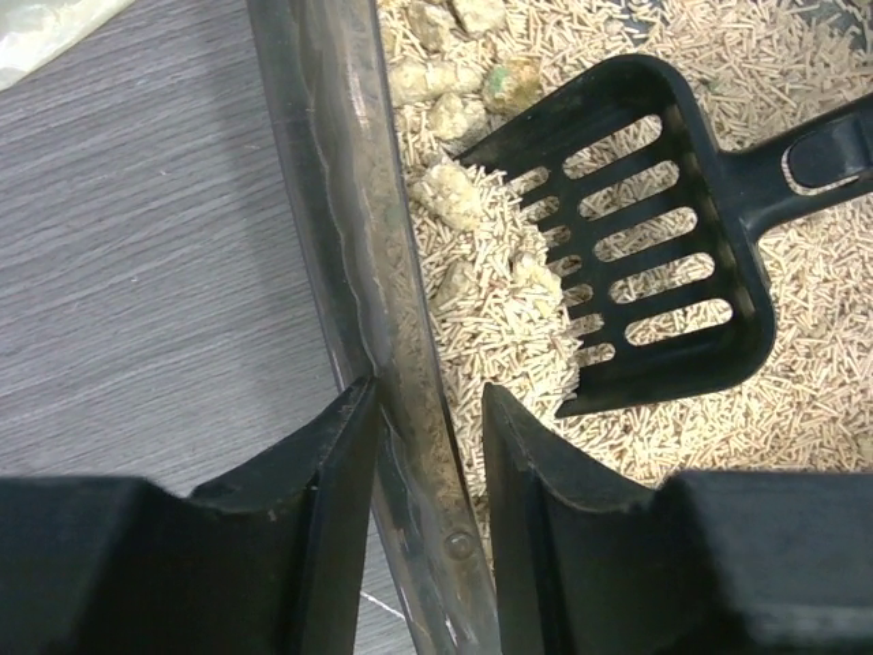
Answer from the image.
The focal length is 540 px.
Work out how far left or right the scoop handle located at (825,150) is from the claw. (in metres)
Right: 0.095 metres.

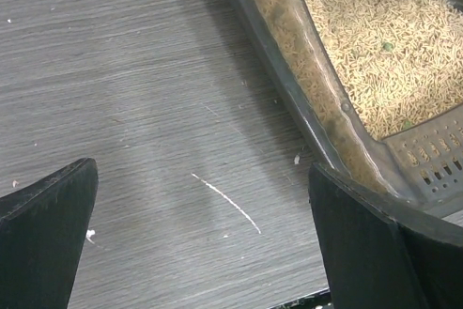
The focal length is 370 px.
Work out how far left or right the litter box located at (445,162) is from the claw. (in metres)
Right: 0.178 metres.

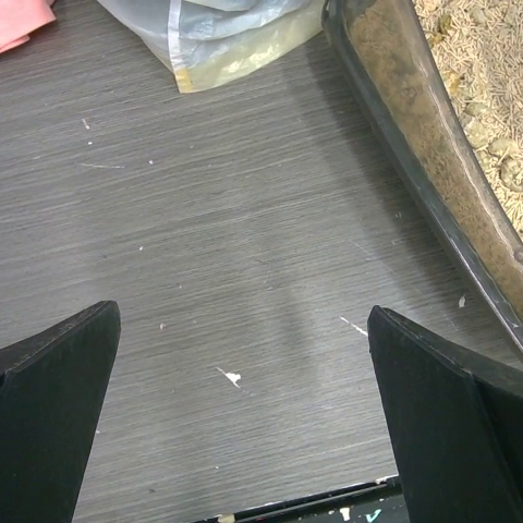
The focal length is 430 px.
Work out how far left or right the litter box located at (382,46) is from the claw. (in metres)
Right: 0.087 metres.

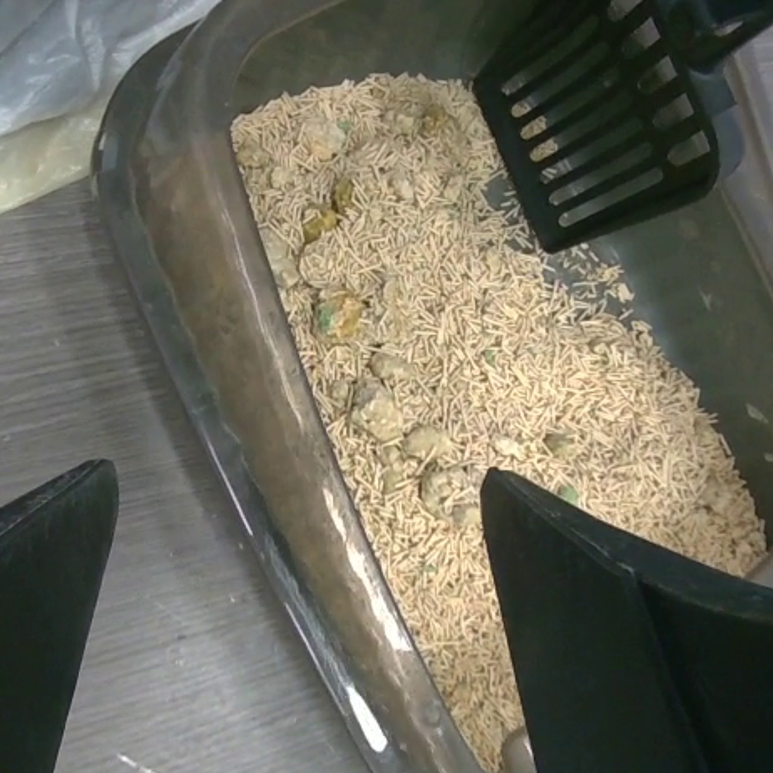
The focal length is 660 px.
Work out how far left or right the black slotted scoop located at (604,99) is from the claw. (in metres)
Right: 0.124 metres.

